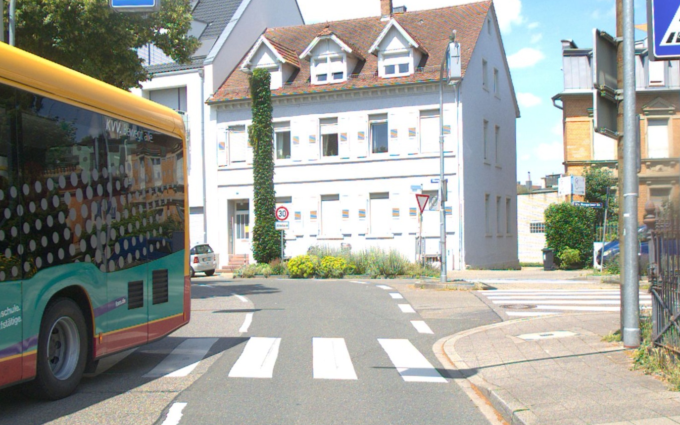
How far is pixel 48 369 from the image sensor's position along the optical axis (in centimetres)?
728

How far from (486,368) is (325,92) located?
99.7 feet

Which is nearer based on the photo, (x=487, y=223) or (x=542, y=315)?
(x=542, y=315)

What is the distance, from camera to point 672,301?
808 cm

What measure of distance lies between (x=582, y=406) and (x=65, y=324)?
4.96m

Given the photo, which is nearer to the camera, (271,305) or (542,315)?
(542,315)

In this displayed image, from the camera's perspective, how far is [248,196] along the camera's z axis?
41.0m

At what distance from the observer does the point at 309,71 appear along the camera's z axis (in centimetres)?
4133

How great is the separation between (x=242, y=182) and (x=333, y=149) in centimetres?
645

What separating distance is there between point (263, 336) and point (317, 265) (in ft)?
63.6

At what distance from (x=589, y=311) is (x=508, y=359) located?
20.8ft

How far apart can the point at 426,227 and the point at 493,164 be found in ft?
22.3

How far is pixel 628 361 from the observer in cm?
881

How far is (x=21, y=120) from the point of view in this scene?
748cm

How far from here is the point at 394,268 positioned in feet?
99.2

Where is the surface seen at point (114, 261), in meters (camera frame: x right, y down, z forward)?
(-2.44, 0.51, 8.66)

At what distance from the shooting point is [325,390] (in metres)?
8.13

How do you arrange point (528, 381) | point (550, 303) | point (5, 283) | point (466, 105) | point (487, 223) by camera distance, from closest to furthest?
point (5, 283) < point (528, 381) < point (550, 303) < point (466, 105) < point (487, 223)

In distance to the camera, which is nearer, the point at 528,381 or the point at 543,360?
the point at 528,381

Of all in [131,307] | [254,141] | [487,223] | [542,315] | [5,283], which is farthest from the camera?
[487,223]

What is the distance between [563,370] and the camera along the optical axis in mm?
8723

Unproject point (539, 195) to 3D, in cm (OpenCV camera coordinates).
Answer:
(1511, -124, 6049)

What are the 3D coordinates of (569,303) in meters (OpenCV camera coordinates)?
(4.93, 1.85, 17.04)
